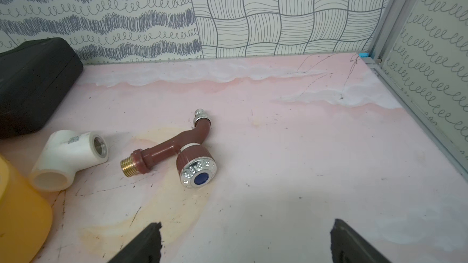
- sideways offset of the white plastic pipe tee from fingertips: Left: 7.4 inches.
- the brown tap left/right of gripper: Left.
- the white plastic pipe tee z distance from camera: 7.7 inches.
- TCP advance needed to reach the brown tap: 3.2 inches.
